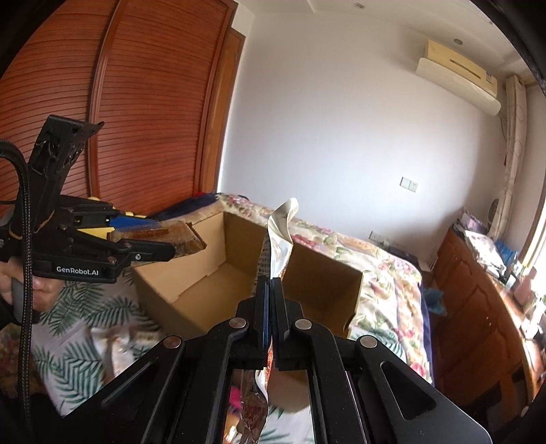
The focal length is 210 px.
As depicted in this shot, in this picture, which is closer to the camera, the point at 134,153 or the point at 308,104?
the point at 134,153

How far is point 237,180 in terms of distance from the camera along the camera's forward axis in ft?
7.639

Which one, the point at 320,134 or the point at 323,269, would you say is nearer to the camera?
the point at 323,269

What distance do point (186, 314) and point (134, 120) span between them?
859 millimetres

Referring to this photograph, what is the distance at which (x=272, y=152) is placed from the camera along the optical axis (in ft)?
6.677

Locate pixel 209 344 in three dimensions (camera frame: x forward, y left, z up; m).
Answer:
(0.065, 0.021, -0.043)

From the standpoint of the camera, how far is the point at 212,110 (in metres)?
1.123

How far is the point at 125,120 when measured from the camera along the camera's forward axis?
66.7 cm

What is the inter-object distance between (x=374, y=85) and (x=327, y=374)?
2.058m

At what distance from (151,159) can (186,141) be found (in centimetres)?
25.8

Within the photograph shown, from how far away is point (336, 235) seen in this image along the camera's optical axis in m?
1.267

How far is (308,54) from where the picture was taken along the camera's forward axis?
1473 mm

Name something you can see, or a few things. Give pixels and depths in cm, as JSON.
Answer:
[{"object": "thin beige printed snack pouch", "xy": [273, 246], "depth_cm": 13.5}]

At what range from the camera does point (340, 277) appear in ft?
1.169

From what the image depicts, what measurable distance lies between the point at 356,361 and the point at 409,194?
201.2 centimetres

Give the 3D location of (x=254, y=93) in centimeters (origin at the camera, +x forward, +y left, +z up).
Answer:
(185.6, 14.0, 137.2)

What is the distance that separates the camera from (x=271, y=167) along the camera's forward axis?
6.883 feet

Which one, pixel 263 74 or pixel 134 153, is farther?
pixel 263 74
